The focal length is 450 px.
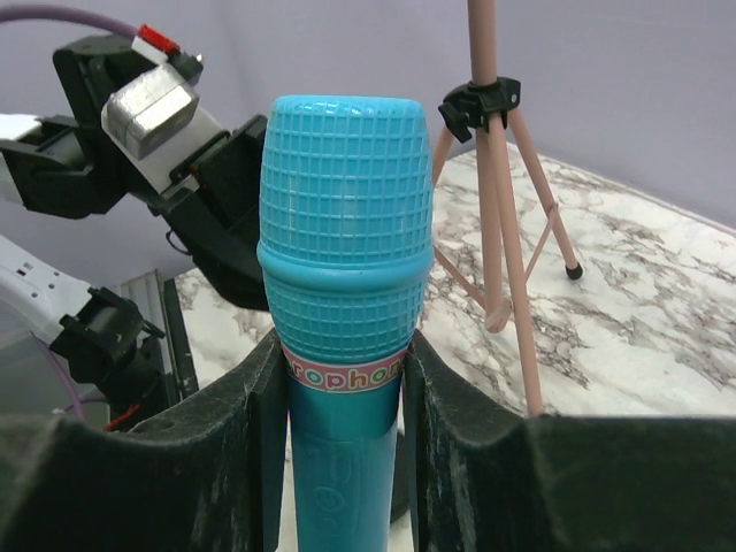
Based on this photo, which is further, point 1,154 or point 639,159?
point 639,159

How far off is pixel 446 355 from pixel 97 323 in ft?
1.30

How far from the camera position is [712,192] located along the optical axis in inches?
24.52

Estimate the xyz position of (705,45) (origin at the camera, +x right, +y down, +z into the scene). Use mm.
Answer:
(415, -291, 555)

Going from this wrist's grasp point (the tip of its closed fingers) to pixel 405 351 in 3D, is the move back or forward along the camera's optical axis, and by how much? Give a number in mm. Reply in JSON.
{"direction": "back", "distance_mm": 30}

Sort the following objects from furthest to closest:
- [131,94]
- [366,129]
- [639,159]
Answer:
[639,159], [131,94], [366,129]

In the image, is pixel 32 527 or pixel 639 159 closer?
pixel 32 527

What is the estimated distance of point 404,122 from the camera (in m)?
0.09

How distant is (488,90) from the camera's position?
342 mm

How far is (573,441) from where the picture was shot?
1.29 inches

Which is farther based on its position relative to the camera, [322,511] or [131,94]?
[131,94]

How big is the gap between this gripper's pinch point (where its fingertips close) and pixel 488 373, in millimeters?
392

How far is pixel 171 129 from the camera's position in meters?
0.25

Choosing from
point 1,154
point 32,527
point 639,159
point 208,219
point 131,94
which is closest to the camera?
point 32,527

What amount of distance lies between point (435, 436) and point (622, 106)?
777 millimetres

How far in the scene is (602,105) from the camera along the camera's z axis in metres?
0.72

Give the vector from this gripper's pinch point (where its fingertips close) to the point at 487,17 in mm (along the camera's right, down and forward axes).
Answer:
(88, -205, 168)

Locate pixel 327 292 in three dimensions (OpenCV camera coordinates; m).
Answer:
(-0.010, 0.003, 0.097)

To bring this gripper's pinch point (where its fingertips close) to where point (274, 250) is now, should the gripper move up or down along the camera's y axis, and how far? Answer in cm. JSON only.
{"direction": "up", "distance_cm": 2.6}

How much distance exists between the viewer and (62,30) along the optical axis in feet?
1.94

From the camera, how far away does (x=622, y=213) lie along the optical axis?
67.7 cm

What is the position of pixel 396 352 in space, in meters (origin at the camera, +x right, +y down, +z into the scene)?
(0.006, 0.018, 0.112)

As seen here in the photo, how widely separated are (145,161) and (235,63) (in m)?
0.53

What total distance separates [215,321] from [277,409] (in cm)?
60.8

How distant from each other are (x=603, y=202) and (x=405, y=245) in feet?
2.35

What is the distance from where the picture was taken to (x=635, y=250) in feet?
2.00

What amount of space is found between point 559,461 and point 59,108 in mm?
798
